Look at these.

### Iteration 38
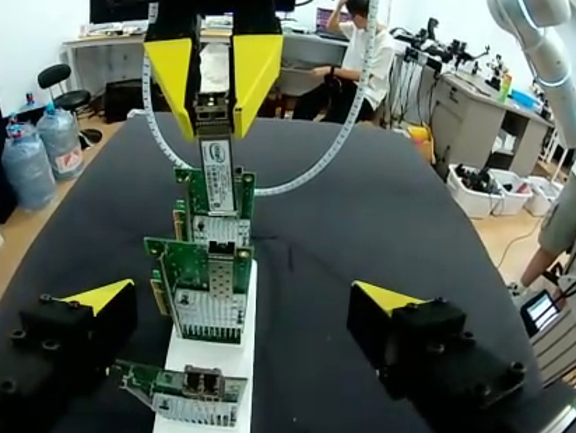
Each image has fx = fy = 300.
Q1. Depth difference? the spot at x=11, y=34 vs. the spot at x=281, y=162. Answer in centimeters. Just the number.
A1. 50.6


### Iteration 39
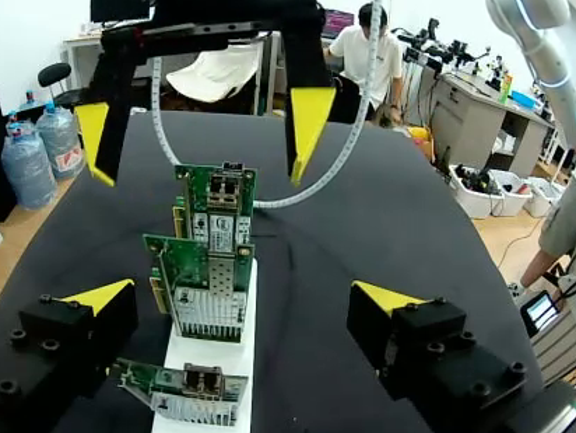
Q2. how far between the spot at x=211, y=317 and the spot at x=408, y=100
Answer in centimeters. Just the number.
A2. 254.7


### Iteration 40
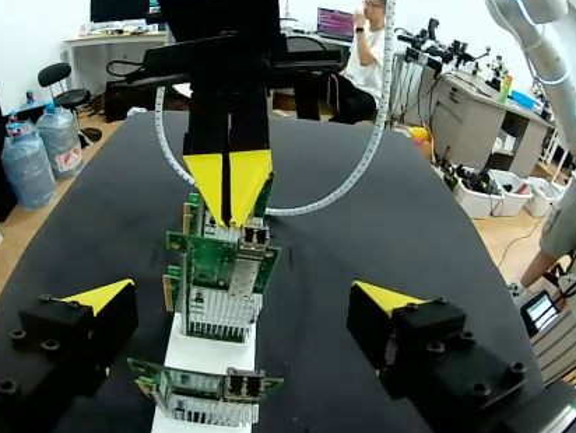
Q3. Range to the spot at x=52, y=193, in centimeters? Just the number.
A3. 129.2

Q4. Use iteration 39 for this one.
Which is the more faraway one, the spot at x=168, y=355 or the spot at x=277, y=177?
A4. spot at x=277, y=177

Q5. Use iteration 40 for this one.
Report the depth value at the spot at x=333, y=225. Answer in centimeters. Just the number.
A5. 41.1

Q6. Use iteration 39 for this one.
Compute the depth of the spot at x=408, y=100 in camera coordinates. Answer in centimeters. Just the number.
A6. 224.7

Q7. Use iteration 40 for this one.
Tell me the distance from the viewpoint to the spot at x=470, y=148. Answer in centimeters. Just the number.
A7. 173.1

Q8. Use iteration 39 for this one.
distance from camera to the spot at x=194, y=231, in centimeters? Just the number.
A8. 24.6

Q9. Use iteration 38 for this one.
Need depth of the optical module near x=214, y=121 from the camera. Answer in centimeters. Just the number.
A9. 13.3

